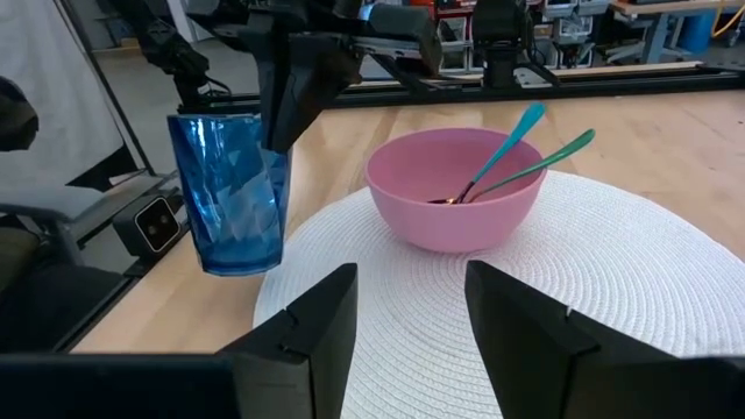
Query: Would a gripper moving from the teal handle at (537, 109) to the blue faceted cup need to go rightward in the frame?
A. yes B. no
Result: B.
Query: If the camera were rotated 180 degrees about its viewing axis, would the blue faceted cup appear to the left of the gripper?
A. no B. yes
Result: A.
